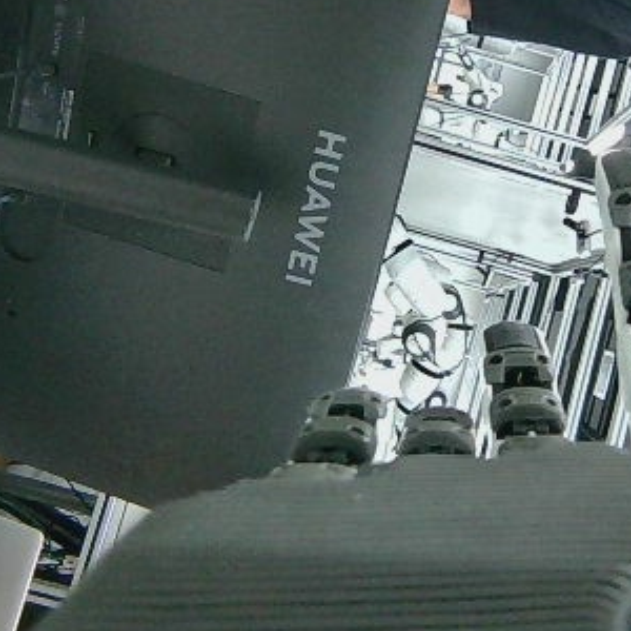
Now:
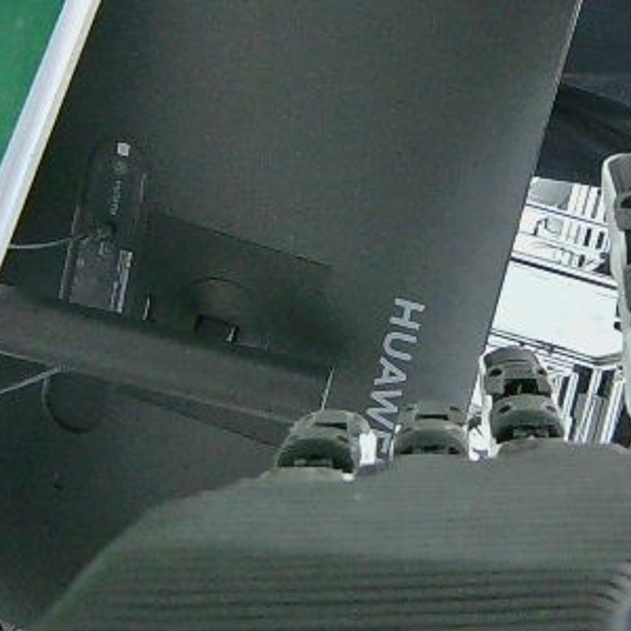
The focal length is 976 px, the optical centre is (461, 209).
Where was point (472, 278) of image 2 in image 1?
[390, 112]
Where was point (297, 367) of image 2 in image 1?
[226, 186]
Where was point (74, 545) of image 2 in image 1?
[29, 368]
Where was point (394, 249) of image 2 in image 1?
[317, 84]
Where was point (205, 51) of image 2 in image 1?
out of view
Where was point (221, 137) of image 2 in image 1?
out of view
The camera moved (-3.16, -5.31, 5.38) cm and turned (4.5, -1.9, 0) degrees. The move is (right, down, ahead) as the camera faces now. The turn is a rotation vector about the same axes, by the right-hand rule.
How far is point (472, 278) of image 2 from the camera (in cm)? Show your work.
In image 1: (390, 112)
Lens distortion: small
With the camera's turn undone = (390, 112) rotated by (-4.5, 1.9, 0) degrees = (423, 189)
Shift in y = 189 - 278 = -89 px
Pixels from centre = 189 - 209 = -20 px
Depth = (focal length * move down - pixels from centre * move ahead) / shift = (976 * (-5.31) - (-20) * 5.38) / (-89) = (-5182.56 - (-107.6)) / (-89) = -5074.96 / (-89) = 57.0 cm
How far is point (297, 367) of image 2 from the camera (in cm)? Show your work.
In image 1: (226, 186)
Lens distortion: small
With the camera's turn undone = (226, 186) rotated by (-4.5, 1.9, 0) degrees = (260, 263)
Shift in y = 263 - 367 = -104 px
Pixels from centre = 263 - 209 = 54 px
Depth = (focal length * move down - pixels from centre * move ahead) / shift = (976 * (-5.31) - 54 * 5.38) / (-104) = (-5182.56 - 290.52) / (-104) = -5473.08 / (-104) = 52.6 cm
